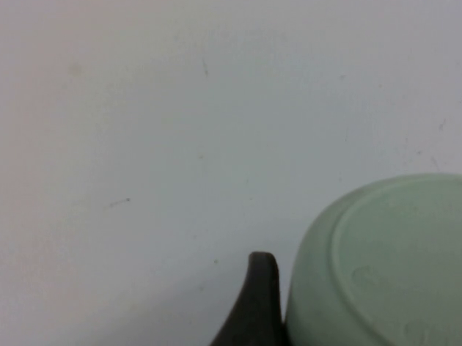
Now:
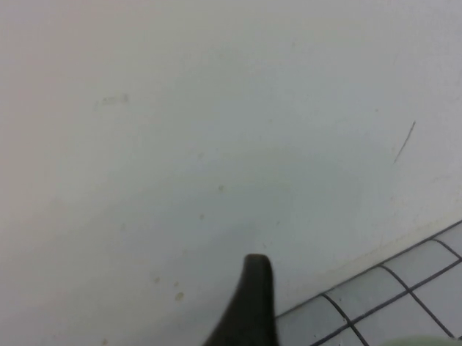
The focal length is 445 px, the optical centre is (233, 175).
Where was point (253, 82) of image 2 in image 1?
[232, 159]
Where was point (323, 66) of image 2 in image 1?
[290, 139]
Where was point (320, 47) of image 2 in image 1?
[284, 124]
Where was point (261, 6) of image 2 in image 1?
[230, 98]
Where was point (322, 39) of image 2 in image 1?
[285, 118]
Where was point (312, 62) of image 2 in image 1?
[280, 137]
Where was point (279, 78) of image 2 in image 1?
[254, 154]
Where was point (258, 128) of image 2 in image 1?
[242, 198]
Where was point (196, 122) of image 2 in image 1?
[187, 199]
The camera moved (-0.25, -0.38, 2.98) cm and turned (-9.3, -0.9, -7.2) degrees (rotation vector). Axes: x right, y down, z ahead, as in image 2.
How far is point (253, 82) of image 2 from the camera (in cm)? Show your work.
Match in image 1: (232, 159)
Lens distortion: small
Without the rotation = (232, 159) rotated by (9.3, 0.9, 7.2) degrees = (246, 86)
Disparity in x = 246 - 253 = -7 px, too small to triangulate
Depth by eye ≈ 21.1 cm
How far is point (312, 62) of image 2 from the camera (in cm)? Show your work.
Match in image 1: (280, 137)
Lens distortion: small
Without the rotation = (280, 137) rotated by (9.3, 0.9, 7.2) degrees = (298, 70)
Disparity in x = 298 - 312 = -14 px
Pixels from centre = 298 - 233 = 65 px
Depth = (focal length · move right - pixels from centre · move ahead) / disparity = (445 · (-0.25) - 65 · 2.98) / (-14) = (-111.25 - 193.7) / (-14) = -304.95 / (-14) = 21.8 cm
